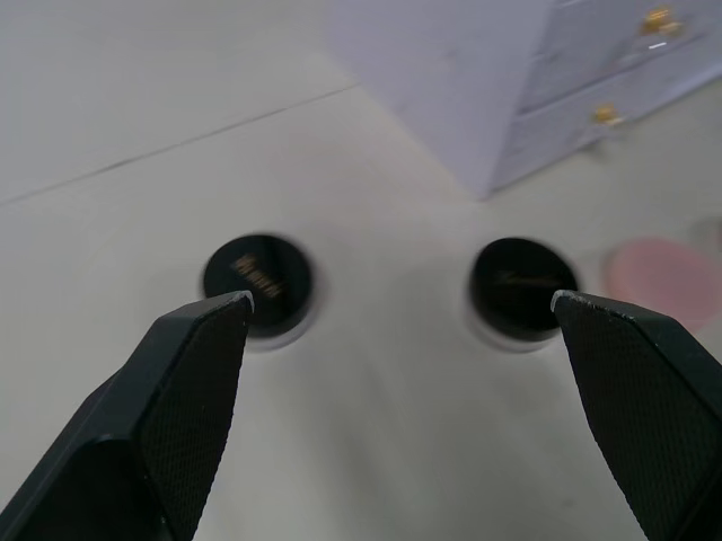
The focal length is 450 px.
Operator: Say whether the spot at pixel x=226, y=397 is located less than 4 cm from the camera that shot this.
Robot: no
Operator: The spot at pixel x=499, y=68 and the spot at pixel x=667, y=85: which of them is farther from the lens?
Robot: the spot at pixel x=667, y=85
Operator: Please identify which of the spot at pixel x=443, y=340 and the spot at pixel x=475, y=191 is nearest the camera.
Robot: the spot at pixel x=443, y=340
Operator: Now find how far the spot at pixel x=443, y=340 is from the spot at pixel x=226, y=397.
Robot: approx. 13.8 cm
